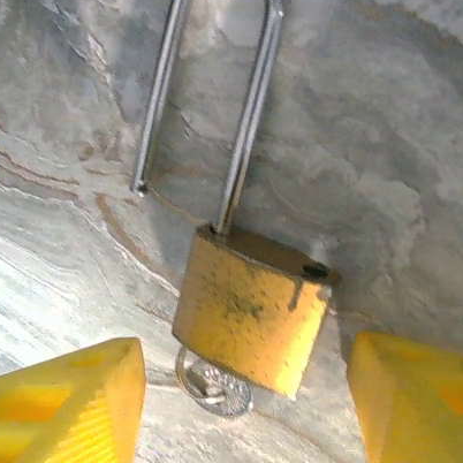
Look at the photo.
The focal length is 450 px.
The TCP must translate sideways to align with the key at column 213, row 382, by 0.9 cm left.
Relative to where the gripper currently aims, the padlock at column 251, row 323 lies 0.0 cm left and 1.4 cm up.
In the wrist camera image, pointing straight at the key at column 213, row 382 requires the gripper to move down.
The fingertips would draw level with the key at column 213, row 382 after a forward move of 1.0 cm.
